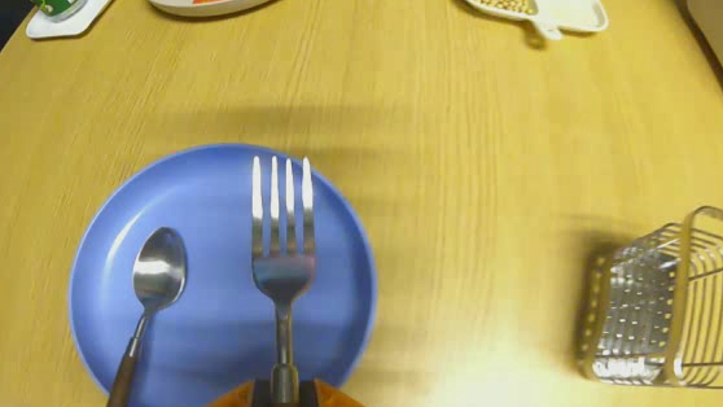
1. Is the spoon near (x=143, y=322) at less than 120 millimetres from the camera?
no
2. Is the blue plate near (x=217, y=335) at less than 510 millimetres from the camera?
yes
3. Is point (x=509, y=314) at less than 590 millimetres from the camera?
yes
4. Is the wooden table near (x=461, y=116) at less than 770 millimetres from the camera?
yes
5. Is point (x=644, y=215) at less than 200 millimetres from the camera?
no
